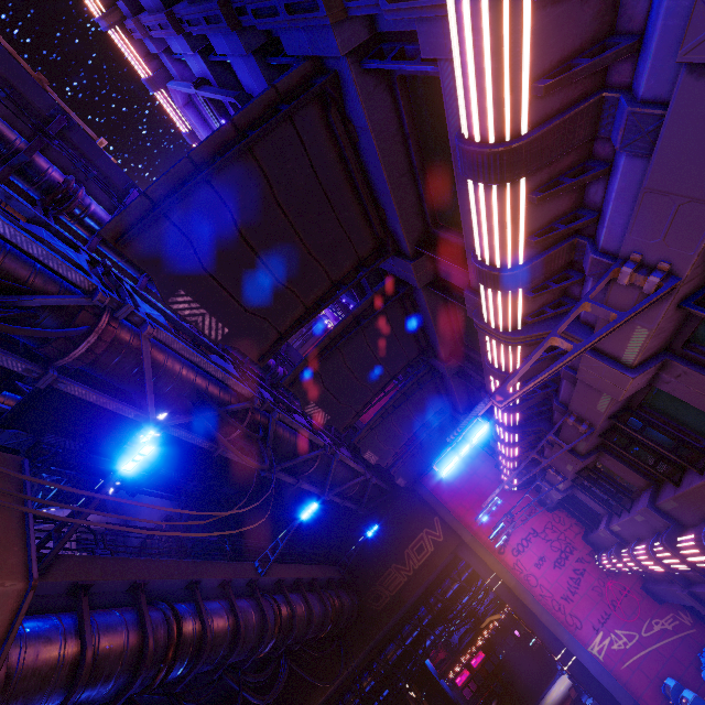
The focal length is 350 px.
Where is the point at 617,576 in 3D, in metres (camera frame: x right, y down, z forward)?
(11.44, 9.68, 15.23)

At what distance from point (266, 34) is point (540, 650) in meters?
58.6

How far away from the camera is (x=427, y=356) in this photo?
12.2 meters

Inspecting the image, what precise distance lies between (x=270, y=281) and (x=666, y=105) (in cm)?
609

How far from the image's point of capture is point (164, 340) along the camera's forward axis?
789 centimetres

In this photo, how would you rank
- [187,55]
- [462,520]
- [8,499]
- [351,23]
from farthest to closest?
[462,520]
[187,55]
[8,499]
[351,23]

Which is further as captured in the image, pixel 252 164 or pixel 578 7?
pixel 252 164

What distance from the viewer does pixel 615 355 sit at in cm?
541

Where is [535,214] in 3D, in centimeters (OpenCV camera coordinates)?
(226, -170, 434)

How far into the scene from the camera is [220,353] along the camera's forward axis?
11.6 metres

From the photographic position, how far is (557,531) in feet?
54.9

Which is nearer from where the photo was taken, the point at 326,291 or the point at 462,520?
the point at 326,291

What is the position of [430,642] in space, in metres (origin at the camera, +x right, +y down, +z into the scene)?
(4.84, 18.08, 21.95)

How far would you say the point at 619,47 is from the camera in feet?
9.68

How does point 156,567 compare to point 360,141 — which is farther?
point 156,567

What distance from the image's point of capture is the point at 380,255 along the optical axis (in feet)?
28.1

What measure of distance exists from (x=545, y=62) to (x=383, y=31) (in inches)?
109

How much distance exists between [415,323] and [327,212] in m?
4.76

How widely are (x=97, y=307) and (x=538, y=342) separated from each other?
338 inches

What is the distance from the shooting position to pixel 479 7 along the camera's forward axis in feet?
9.02

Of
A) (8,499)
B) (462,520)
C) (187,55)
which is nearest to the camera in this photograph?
(8,499)

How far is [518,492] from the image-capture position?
18.1 m

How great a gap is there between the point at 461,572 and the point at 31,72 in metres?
30.9
